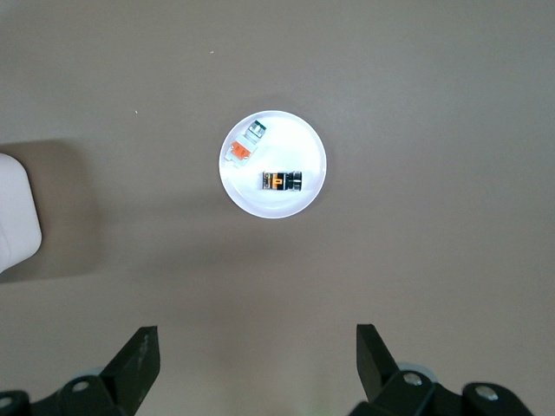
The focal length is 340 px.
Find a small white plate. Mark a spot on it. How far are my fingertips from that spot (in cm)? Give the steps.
Where the fingertips would meet: pixel (257, 331), depth ≈ 16.4 cm
Small white plate: pixel (290, 146), depth ≈ 58.3 cm
Ahead = object depth - fingertip depth = 58.3 - 16.4 = 41.9 cm
Right of the fingertips ≈ 2.9 cm
Down from the fingertips ≈ -16.8 cm
Straight-line distance = √(ahead² + right² + down²) = √(41.9² + 2.9² + (-16.8)²) = 45.2 cm
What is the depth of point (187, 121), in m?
0.583
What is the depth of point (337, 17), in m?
0.544
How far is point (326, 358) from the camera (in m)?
0.653
